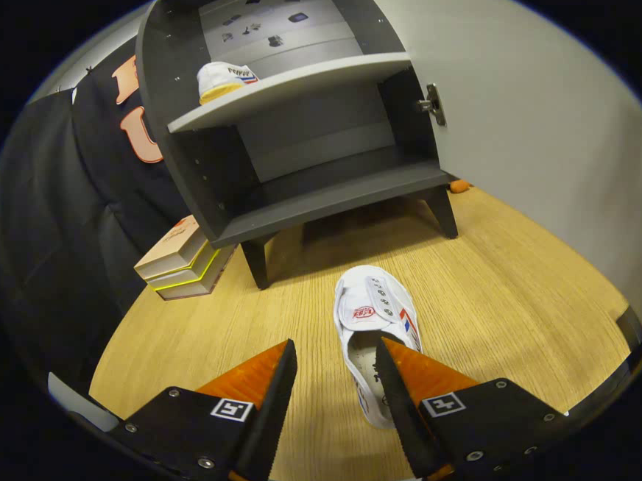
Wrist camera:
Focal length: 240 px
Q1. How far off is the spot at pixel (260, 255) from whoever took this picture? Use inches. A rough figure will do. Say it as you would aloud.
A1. fourteen inches

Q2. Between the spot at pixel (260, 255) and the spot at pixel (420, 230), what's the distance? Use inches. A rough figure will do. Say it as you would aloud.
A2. ten inches

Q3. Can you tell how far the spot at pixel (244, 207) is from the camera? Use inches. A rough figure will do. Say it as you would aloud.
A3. sixteen inches

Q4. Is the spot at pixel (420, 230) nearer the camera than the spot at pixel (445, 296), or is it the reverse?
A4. the spot at pixel (445, 296)

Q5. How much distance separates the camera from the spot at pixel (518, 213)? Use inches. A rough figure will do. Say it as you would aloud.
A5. twelve inches

